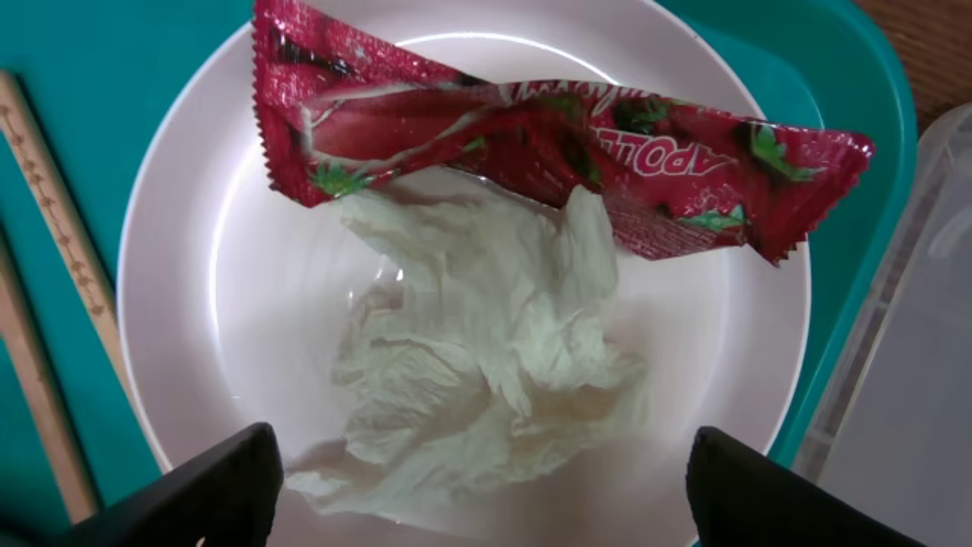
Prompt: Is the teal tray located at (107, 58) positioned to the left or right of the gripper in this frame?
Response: left

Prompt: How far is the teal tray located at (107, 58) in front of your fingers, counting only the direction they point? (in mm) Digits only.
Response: 84

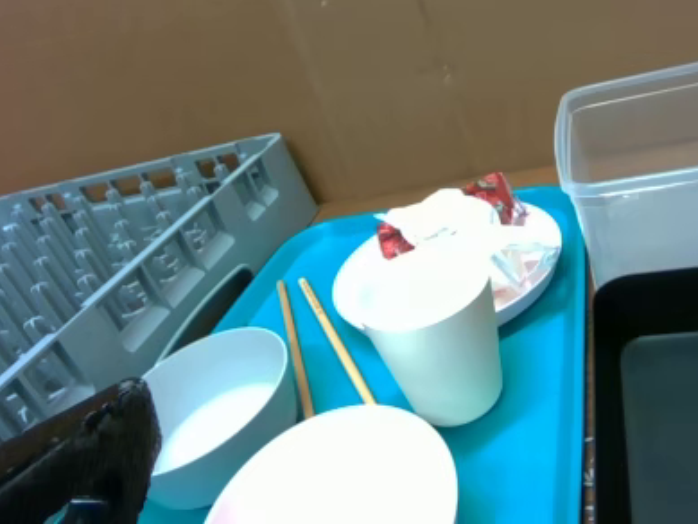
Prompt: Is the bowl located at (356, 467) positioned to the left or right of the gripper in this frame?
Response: left

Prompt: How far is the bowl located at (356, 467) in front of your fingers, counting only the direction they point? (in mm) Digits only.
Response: 150

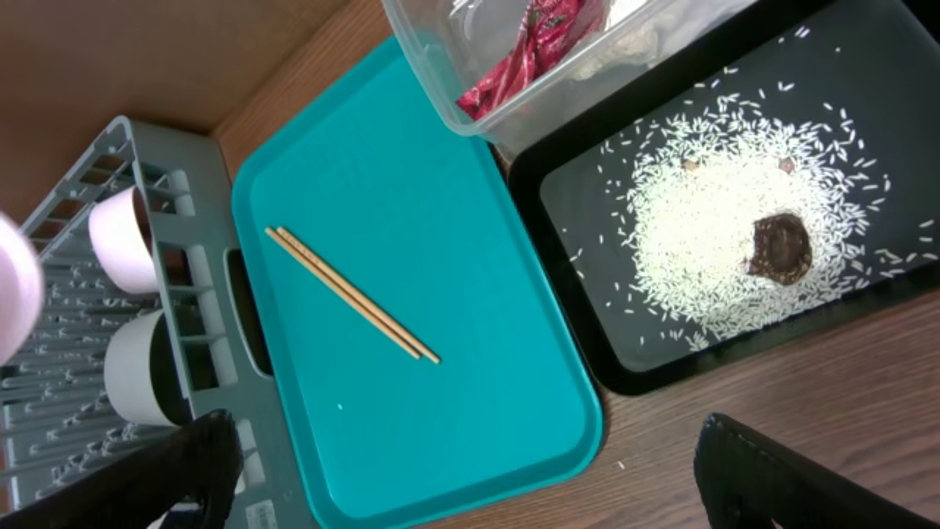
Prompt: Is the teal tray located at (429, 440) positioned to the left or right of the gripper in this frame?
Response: left

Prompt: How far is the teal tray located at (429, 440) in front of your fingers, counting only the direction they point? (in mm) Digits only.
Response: 239

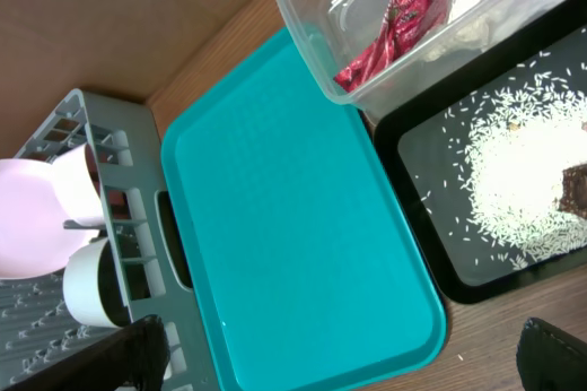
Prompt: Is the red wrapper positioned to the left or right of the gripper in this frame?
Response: right

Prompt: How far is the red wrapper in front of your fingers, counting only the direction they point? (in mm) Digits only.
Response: 281

